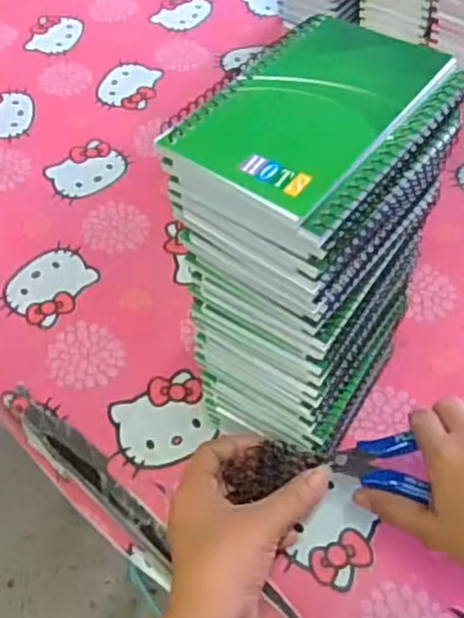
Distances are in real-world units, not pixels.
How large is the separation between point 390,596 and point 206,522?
143 millimetres

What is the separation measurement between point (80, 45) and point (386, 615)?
0.719m

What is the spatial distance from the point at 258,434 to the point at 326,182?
0.233 metres

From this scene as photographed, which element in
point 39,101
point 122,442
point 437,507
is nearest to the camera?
point 437,507

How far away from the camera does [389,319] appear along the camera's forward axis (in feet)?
1.525

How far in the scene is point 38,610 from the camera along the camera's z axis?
1.300m

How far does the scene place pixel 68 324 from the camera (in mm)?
593

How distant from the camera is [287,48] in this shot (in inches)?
13.16

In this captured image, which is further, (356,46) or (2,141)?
(2,141)

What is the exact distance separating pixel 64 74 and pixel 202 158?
588 mm

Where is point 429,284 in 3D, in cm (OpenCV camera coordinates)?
(17.4, -2.2, 58.9)

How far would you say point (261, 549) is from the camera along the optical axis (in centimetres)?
39.3

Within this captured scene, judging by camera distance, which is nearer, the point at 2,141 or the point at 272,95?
the point at 272,95

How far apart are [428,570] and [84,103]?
595mm

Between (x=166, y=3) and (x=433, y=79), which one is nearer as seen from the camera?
(x=433, y=79)

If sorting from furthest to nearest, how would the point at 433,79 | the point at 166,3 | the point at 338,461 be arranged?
the point at 166,3 > the point at 338,461 > the point at 433,79

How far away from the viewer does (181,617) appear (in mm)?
365

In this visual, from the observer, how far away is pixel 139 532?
0.491m

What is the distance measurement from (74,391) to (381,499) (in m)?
0.261

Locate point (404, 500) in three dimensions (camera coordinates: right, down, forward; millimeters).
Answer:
(105, 116, 416)

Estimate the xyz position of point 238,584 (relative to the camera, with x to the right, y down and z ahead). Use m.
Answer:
(0.003, 0.149, 0.377)

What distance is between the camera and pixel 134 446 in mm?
523

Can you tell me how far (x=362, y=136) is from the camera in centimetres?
29.1
